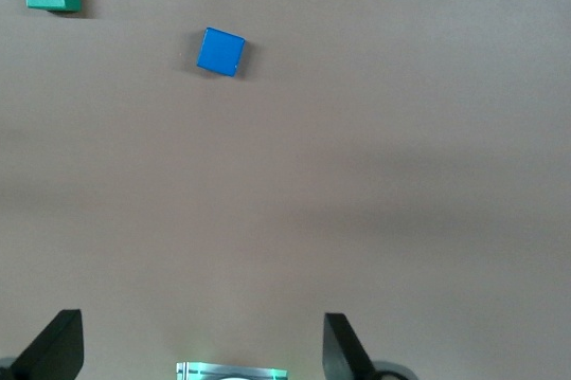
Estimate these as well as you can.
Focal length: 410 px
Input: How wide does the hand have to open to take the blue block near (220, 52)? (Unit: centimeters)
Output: 5.0
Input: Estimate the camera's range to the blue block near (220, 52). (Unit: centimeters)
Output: 50.9
